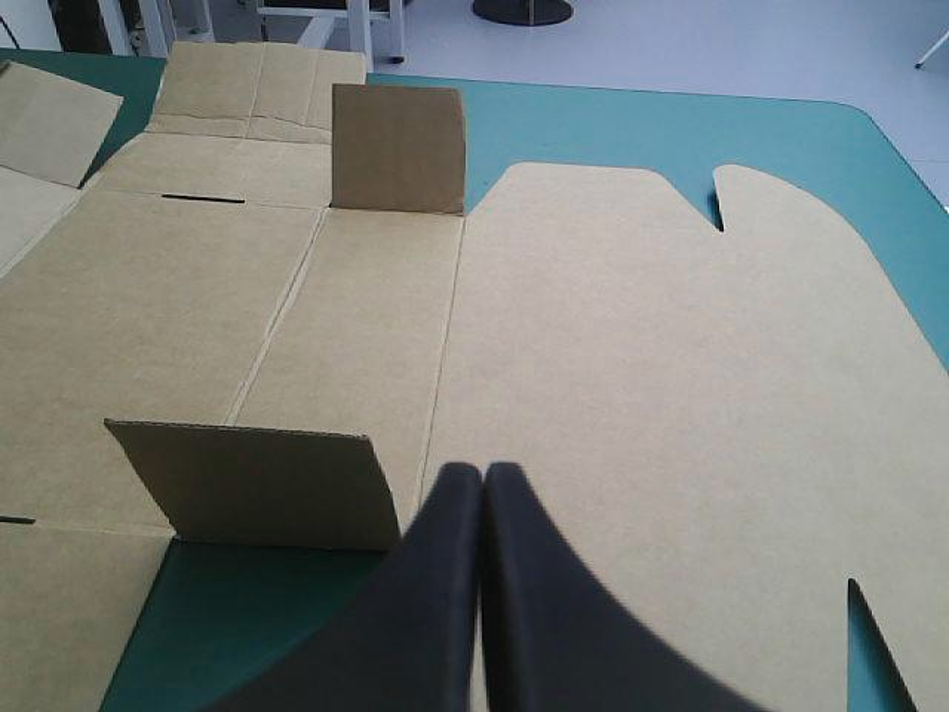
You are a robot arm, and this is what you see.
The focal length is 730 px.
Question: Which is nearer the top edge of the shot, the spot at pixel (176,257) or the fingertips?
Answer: the spot at pixel (176,257)

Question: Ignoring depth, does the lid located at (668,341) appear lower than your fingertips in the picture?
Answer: no

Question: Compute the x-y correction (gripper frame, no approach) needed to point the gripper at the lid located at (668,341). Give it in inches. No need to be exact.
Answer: right: 4 inches; down: 3 inches

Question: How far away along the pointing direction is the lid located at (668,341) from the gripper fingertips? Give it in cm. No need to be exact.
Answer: 29 centimetres

